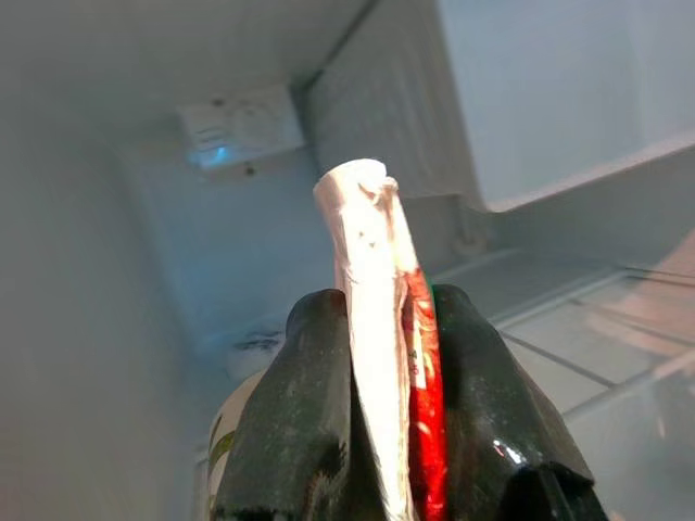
> Measured from the camera, is the spot at pixel (626, 347) farther than the spot at pixel (452, 429)?
Yes.
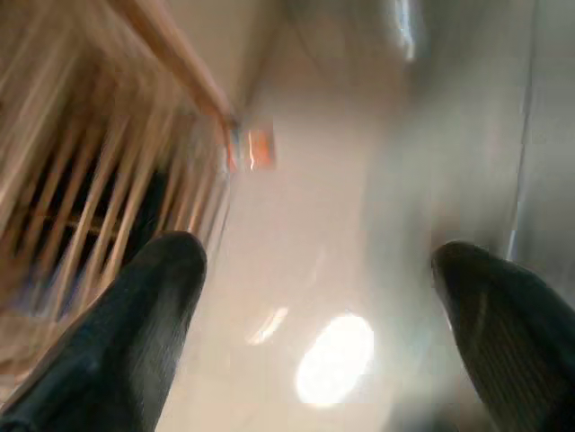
> Measured from the camera, is the spot at pixel (183, 257) farther than the spot at pixel (219, 193)?
No.
